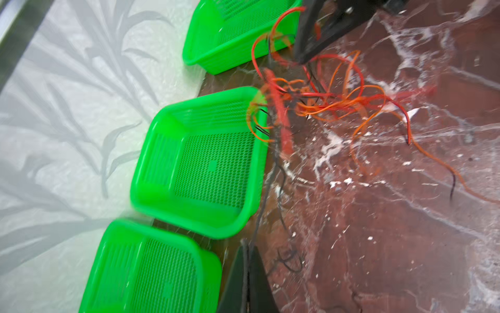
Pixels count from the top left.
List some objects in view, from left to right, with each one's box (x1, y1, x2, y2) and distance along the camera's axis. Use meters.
green plastic basket: [79, 220, 222, 313], 0.491 m
green plastic basket: [131, 87, 267, 239], 0.479 m
green plastic basket: [183, 0, 302, 75], 0.616 m

